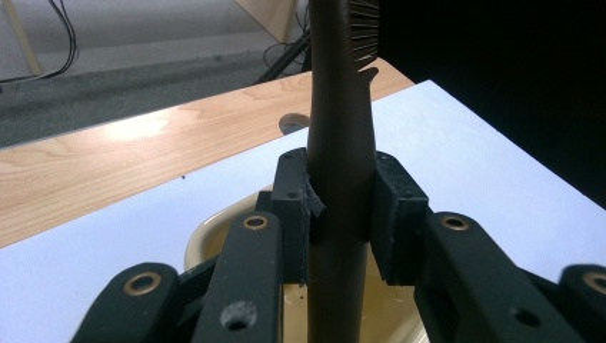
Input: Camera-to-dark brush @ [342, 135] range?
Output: About 9 centimeters.
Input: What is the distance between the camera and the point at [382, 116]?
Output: About 38 centimeters.
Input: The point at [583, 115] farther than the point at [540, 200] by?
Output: About 42 centimeters.
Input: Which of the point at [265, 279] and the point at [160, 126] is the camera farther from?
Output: The point at [160, 126].
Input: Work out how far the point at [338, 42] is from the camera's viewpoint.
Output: About 8 centimeters.
